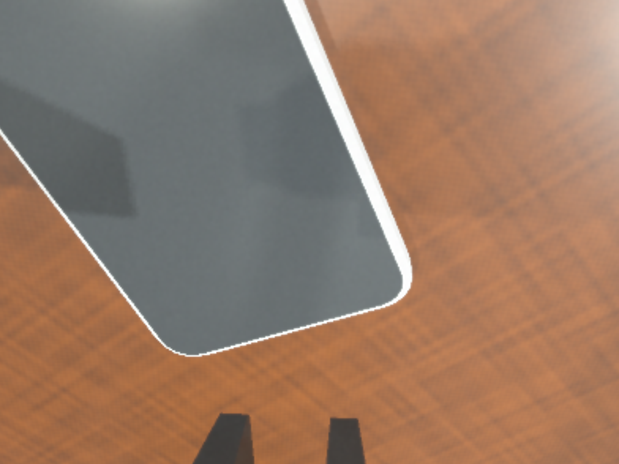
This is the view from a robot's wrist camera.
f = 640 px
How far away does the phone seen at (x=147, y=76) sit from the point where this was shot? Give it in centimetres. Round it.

13 centimetres

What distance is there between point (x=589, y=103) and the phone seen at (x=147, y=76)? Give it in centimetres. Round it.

9 centimetres

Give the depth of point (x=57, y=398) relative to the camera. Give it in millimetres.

201 millimetres

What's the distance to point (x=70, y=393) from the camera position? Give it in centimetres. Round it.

20 centimetres

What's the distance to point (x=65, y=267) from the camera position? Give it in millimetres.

170 millimetres

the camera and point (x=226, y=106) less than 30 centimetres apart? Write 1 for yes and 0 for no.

1

